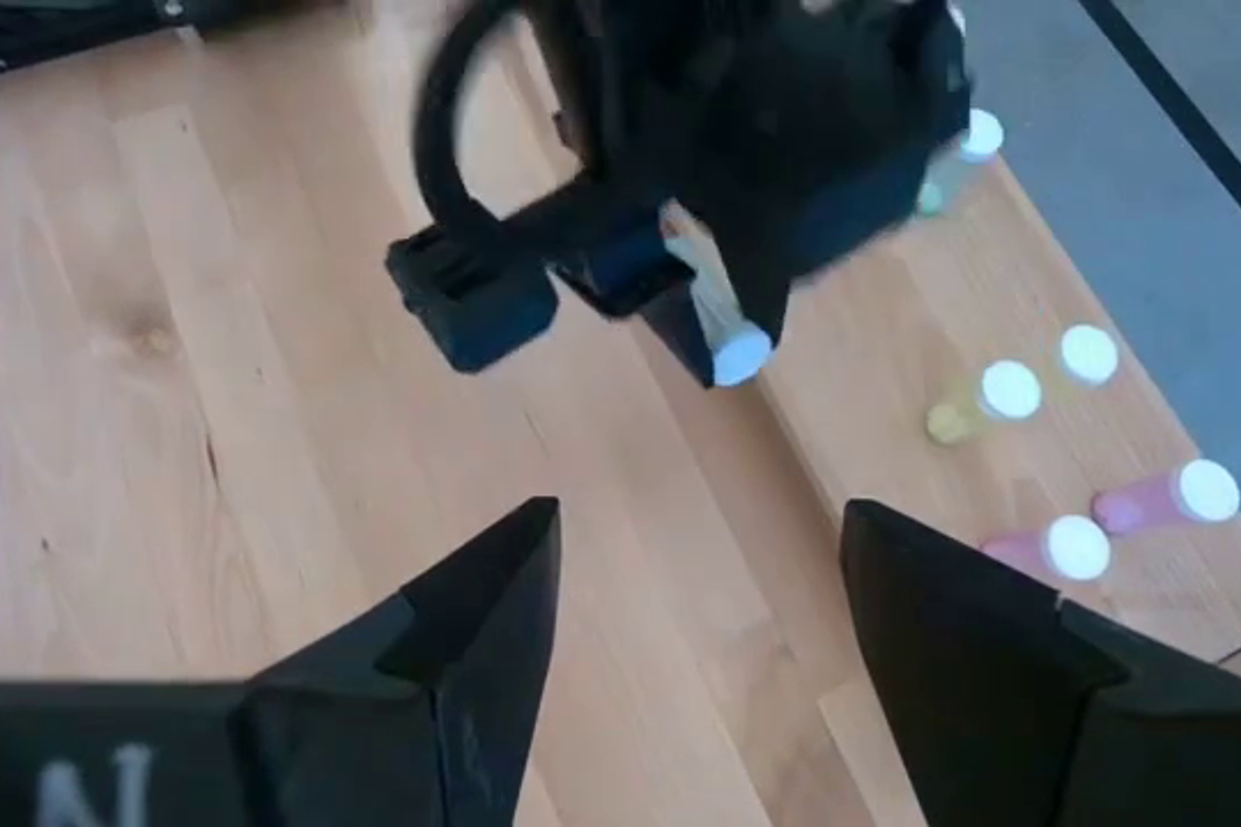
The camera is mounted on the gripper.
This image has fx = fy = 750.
What would you say the width of the white cap at [1076, 543] is? -> About 0.027 meters.
What is the depth value of the white cap at [1076, 543]? -> About 0.304 meters.
